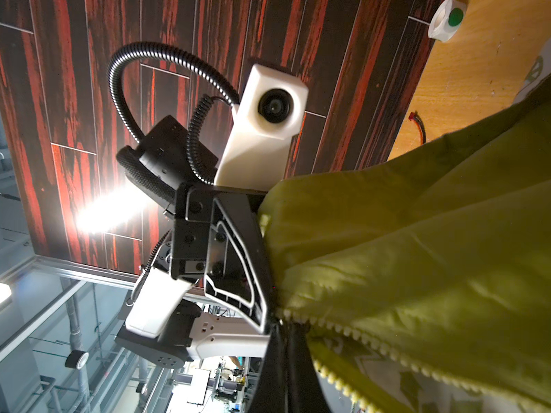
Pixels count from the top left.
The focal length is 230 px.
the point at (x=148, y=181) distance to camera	0.20 meters
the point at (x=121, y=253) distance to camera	0.76 meters
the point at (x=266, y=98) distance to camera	0.13 meters
